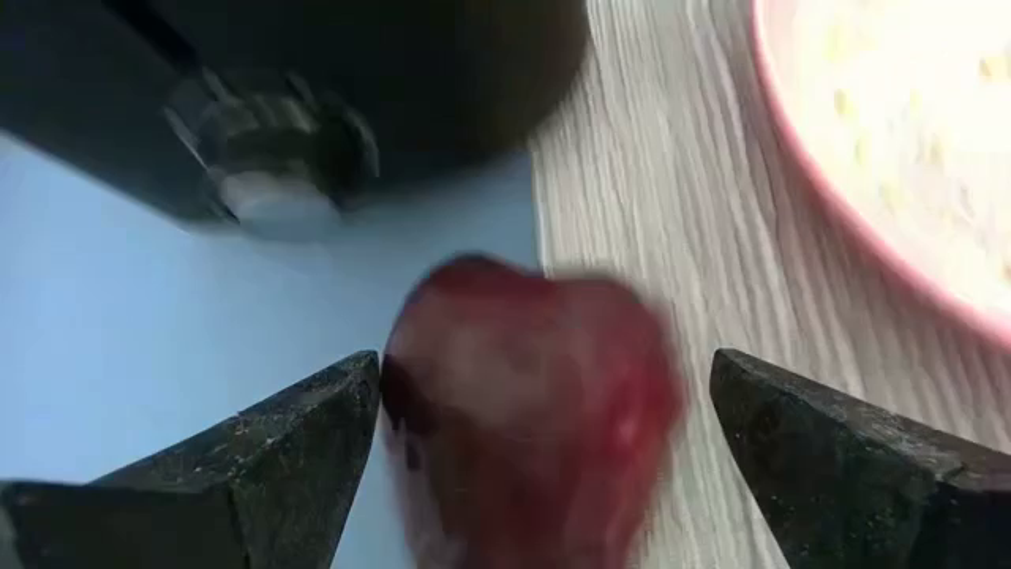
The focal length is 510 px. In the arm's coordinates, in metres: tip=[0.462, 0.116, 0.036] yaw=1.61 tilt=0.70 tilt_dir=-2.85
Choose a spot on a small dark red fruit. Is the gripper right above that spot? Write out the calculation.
Small dark red fruit: at (529, 413)
Going straight down, the gripper lands at: (556, 378)
Gap right in the picture ≈ -0.003 m
Gap up in the picture ≈ -0.009 m
Picture right, in the arm's axes = (cos(yaw), sin(yaw)) = (cos(1.61), sin(1.61)) = (-0.039, 0.999)
Picture up, in the arm's axes = (-sin(yaw), cos(yaw)) = (-0.999, -0.039)
Move = gap right × picture right + gap up × picture up = -0.003 × (-0.039, 0.999) + (-0.009) × (-0.999, -0.039) = (0.009, -0.003) m
Goal = tip + move = (0.462, 0.116) + (0.009, -0.003) = (0.471, 0.113) m
Length of the move = √(0.009² + (-0.003)²) = 0.009 m
Lined up (within 0.02 m)? 0.009 < 0.02, so yes
